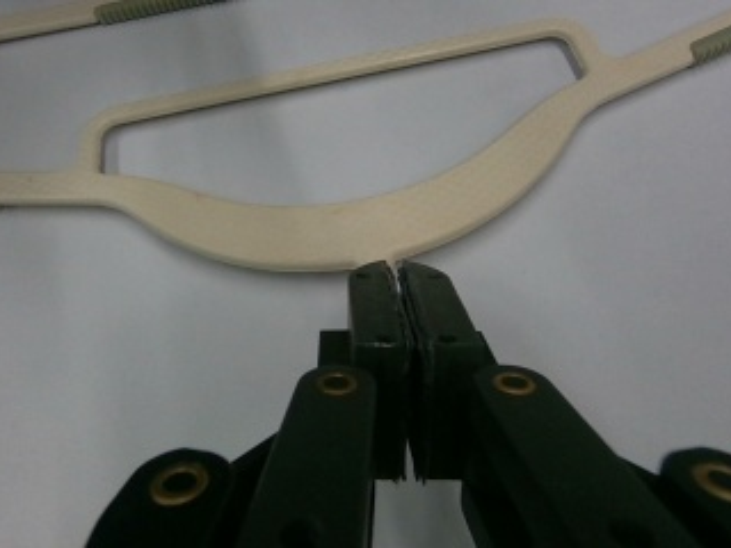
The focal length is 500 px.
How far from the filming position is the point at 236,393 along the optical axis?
4.54 inches

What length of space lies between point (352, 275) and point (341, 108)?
2.90 inches

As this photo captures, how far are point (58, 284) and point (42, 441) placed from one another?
4.1cm

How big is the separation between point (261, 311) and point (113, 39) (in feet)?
0.395

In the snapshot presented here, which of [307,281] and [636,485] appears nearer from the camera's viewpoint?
[636,485]

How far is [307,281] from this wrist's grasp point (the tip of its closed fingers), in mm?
19

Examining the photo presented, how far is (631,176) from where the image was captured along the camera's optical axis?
13.3 cm

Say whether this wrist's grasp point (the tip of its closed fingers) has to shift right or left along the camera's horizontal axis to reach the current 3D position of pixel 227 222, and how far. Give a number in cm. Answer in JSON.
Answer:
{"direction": "left", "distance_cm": 4.2}

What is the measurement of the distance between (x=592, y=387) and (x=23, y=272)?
0.486 ft

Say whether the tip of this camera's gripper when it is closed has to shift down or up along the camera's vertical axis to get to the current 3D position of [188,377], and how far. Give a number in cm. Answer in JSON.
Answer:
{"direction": "down", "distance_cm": 1.9}

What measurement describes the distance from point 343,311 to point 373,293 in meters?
0.020

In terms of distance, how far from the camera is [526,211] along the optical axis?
13.0 cm

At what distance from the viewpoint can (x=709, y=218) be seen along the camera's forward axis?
12.6 cm

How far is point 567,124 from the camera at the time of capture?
13.8 cm

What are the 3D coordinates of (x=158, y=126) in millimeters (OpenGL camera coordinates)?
(-64, 46, -152)

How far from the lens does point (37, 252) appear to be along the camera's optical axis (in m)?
0.135

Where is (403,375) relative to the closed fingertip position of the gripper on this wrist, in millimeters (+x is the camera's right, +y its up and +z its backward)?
(0, -9, 38)

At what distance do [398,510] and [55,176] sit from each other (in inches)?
5.22

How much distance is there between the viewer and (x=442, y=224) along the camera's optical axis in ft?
0.416

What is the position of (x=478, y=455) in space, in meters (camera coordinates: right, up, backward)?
(0.016, -0.026, -0.070)

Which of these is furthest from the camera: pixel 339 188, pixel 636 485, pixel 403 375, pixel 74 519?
pixel 339 188

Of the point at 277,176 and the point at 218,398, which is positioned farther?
the point at 277,176

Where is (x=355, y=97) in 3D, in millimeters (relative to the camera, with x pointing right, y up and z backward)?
(-3, 54, -151)

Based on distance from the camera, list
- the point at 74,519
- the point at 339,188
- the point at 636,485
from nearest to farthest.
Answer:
the point at 636,485, the point at 74,519, the point at 339,188

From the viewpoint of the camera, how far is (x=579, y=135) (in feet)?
0.457

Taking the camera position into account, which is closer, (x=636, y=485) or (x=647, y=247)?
(x=636, y=485)

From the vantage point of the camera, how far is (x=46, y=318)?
0.416 ft
